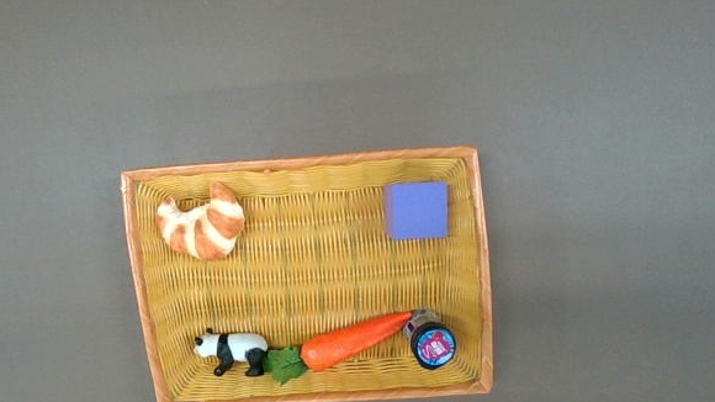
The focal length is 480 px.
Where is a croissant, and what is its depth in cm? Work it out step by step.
Position in the image: (200, 220)
Edge pixels: (163, 240), (243, 211)
Size in pixels = sqrt((243 - 163)^2 + (240 - 211)^2) = 85 px
True size ≈ 9.9 cm
Distance = focal length * true size / size in pixels = 480 * 9.9 / 85 = 55.9 cm
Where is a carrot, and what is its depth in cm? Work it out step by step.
Position in the image: (353, 340)
Edge pixels: (302, 359), (408, 319)
Size in pixels = sqrt((408 - 302)^2 + (359 - 319)^2) = 113 px
True size ≈ 13.8 cm
Distance = focal length * true size / size in pixels = 480 * 13.8 / 113 = 58.6 cm
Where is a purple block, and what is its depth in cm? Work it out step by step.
Position in the image: (417, 210)
Edge pixels: (385, 210), (448, 210)
Size in pixels = 448 - 385 = 63 px
True size ≈ 6.9 cm
Distance = focal length * true size / size in pixels = 480 * 6.9 / 63 = 52.6 cm
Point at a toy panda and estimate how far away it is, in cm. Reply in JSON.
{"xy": [231, 350], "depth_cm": 58.2}
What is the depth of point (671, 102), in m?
0.575
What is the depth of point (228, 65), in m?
0.567
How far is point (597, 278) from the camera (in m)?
0.605
